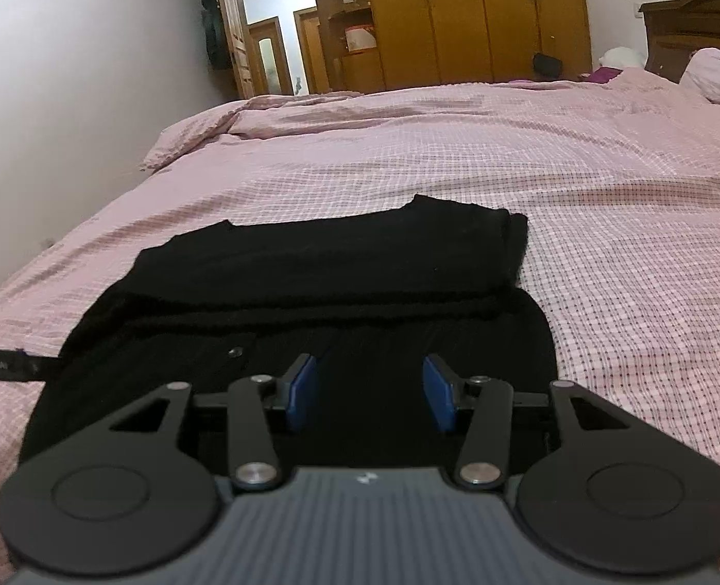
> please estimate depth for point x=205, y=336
0.310 m.
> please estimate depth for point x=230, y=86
2.910 m.
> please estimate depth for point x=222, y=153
0.945 m.
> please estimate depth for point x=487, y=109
0.877 m.
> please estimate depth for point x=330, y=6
2.524 m.
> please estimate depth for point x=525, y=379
0.215 m.
